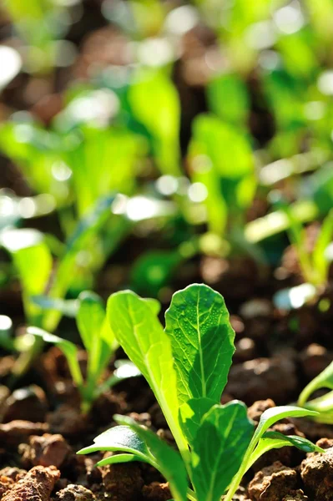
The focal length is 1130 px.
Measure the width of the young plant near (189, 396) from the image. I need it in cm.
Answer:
About 7.7 centimeters
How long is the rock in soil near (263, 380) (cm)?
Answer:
About 2.6 centimeters
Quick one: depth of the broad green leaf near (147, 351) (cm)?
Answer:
About 36.9 centimeters
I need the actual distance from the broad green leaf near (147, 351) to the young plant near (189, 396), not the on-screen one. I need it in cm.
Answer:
About 2.5 centimeters
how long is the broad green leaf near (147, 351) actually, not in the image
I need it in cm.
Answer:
About 5.5 centimeters
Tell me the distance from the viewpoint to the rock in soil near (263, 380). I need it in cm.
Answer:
About 43.0 centimeters
